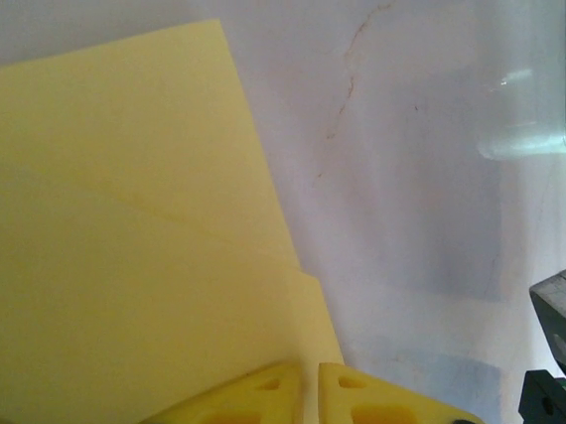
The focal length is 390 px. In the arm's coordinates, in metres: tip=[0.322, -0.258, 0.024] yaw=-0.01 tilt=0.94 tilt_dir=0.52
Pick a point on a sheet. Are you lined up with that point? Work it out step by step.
Sheet: at (132, 249)
Spot straight below the gripper: (278, 373)
Offset right in the picture ~ -0.038 m
Offset up in the picture ~ 0.035 m
Picture right, in the arm's axes = (cos(yaw), sin(yaw)) = (cos(-0.01), sin(-0.01)) = (1.000, -0.010)
Picture up, in the arm's axes = (-sin(yaw), cos(yaw)) = (0.010, 1.000)
Move = offset right * picture right + offset up * picture up = -0.038 * (1.000, -0.010) + 0.035 * (0.010, 1.000) = (-0.038, 0.035) m
New position = tip + move = (0.322, -0.258) + (-0.038, 0.035) = (0.284, -0.223) m
Length of the move = sqrt((-0.038)**2 + 0.035**2) = 0.052 m
Lined up (within 0.02 m)? 0.052 >= 0.02, so no
